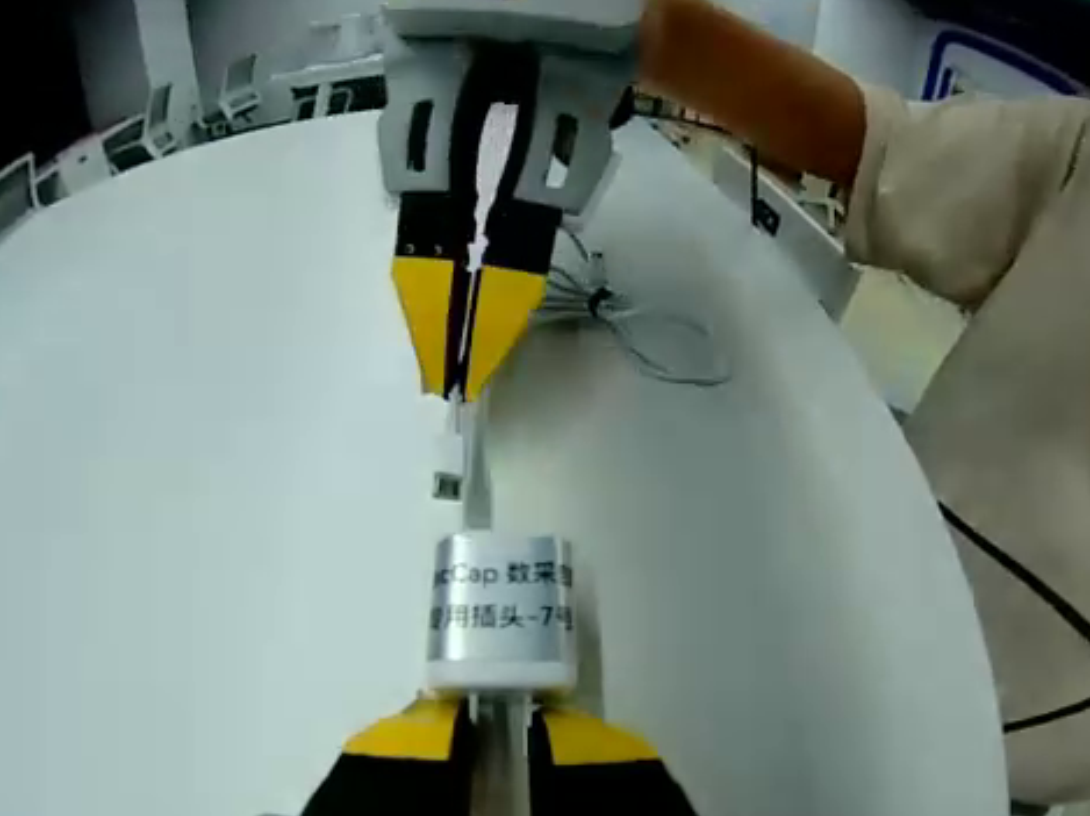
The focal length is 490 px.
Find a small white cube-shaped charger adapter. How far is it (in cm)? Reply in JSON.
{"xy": [498, 610], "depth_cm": 10.6}
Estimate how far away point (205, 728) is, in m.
0.120
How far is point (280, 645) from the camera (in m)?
0.139
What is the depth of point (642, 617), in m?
0.145
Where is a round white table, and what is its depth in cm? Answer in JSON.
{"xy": [105, 598], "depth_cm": 14.3}
